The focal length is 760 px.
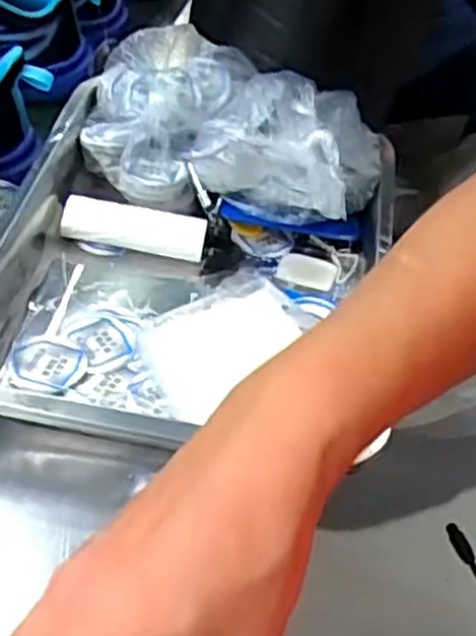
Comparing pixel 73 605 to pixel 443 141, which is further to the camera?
pixel 443 141

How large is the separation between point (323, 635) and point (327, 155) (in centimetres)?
65.2

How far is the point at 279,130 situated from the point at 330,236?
0.300ft

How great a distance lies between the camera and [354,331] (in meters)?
0.249

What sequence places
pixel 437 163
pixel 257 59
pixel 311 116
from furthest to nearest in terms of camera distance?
1. pixel 437 163
2. pixel 257 59
3. pixel 311 116

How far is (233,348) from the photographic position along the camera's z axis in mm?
489

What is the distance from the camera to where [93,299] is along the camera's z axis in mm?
533

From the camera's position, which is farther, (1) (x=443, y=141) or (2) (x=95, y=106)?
(1) (x=443, y=141)

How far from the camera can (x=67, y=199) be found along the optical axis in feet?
1.892

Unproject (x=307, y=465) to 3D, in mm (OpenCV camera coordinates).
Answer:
(20, 43, 217)

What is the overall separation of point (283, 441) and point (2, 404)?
23.2cm

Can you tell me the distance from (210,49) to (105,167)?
13.3cm

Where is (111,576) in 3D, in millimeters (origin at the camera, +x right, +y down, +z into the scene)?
(-35, 71, 206)

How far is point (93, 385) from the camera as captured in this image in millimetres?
476

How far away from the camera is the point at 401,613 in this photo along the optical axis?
97.5cm

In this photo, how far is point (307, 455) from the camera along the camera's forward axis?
21.8 centimetres

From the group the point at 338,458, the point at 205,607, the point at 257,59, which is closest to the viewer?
the point at 205,607

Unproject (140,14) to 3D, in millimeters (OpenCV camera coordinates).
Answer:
(-121, -377, 966)

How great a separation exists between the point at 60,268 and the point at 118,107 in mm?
157

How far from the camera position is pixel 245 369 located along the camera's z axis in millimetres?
488

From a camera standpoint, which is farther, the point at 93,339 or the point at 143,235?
the point at 143,235

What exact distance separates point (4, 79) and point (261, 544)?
0.494 m

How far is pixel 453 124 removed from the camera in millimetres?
1213
